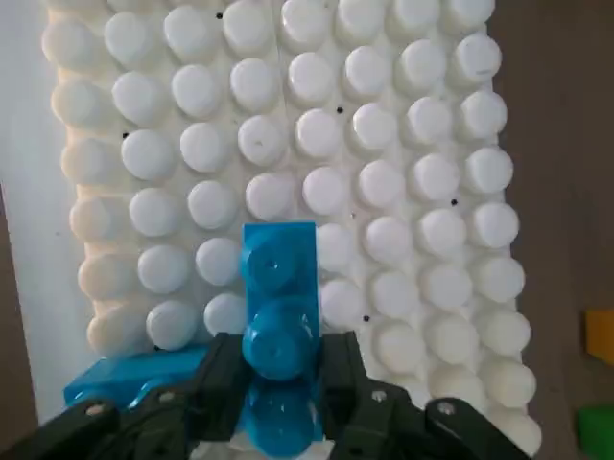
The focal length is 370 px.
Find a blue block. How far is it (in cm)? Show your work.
Position in the image: (278, 254)
Edges: (246, 302), (316, 300)
Size in the image = √((316 - 246)² + (302 - 300)²) = 70 px
True size ≈ 2.6 cm
Distance from the camera = focal length × true size / size in the image = 370 × 2.6 / 70 = 13.7 cm
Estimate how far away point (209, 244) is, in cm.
20.1
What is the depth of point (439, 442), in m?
0.090
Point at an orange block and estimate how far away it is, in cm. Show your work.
Position in the image: (600, 320)
Edges: (599, 310), (599, 357)
Size in the image = 357 - 310 = 47 px
True size ≈ 3.1 cm
Distance from the camera = focal length × true size / size in the image = 370 × 3.1 / 47 = 24.4 cm
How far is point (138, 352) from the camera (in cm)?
20.2
